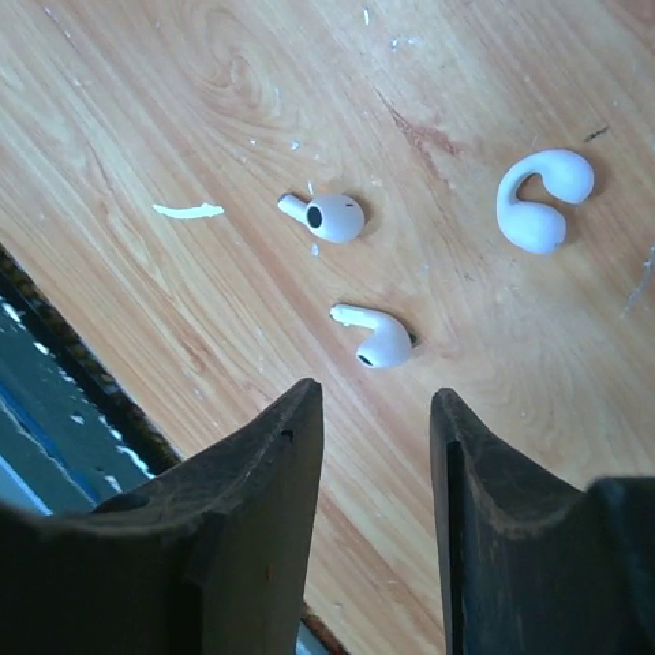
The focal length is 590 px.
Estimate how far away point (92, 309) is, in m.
0.269
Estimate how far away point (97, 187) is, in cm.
23.3
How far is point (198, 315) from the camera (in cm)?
24.1
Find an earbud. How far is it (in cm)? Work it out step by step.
Location: (530, 221)
Endpoints: (513, 243), (566, 150)
Span in pixels = √((566 - 513)² + (243 - 150)²) = 107 px
Real span ≈ 2.7 cm
Depth = focal length × real span / span in pixels = 590 × 2.7 / 107 = 14.9 cm
